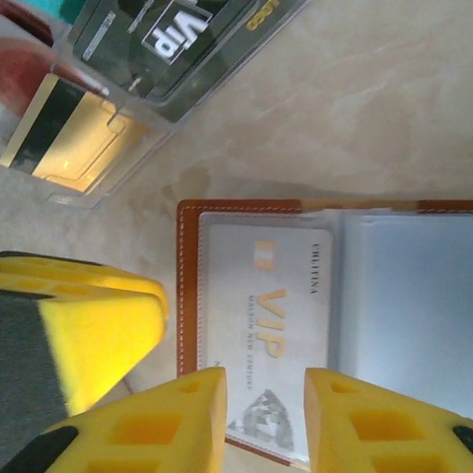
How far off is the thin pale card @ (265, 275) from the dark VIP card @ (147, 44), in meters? roughly 0.110 meters
